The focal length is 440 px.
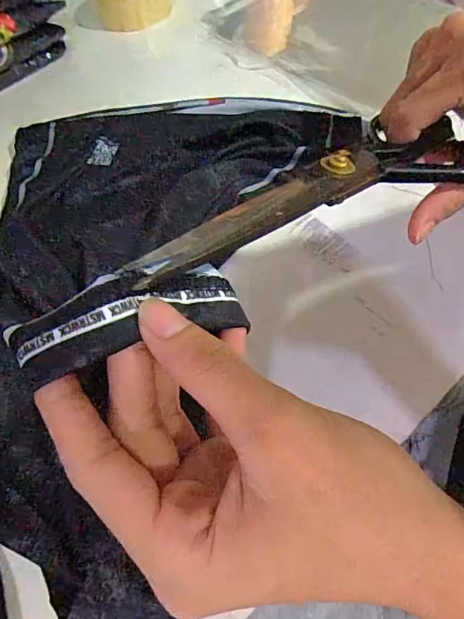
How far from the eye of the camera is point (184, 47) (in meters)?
0.675

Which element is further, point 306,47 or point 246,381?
point 306,47

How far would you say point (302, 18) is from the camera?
701mm

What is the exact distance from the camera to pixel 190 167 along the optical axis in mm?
523

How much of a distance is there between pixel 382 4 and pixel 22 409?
30.81 inches

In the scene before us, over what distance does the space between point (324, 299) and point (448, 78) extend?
0.228m

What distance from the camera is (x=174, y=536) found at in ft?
0.382

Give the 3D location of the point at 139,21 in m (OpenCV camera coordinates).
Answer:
(-0.153, -0.474, 0.725)

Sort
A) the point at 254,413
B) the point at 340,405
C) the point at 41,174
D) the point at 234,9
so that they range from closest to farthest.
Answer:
1. the point at 254,413
2. the point at 340,405
3. the point at 41,174
4. the point at 234,9

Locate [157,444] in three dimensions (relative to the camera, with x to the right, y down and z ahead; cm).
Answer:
(-2.4, 4.4, 14.1)

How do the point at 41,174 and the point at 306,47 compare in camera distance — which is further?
the point at 306,47

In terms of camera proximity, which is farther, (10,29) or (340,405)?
(10,29)

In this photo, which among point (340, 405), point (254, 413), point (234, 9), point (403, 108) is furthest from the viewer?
point (234, 9)

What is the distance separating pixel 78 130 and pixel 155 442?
21.84 inches

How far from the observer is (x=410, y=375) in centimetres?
37.6

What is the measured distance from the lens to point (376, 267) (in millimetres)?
433

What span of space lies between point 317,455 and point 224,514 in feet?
0.101

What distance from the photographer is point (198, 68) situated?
26.21 inches

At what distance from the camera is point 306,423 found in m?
0.123

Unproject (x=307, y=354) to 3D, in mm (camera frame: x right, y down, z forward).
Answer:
(69, 41, 396)

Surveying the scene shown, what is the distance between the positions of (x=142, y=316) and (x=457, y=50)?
20.9 centimetres

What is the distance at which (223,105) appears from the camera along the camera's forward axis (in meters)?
0.586

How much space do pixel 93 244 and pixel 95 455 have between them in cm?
38.9
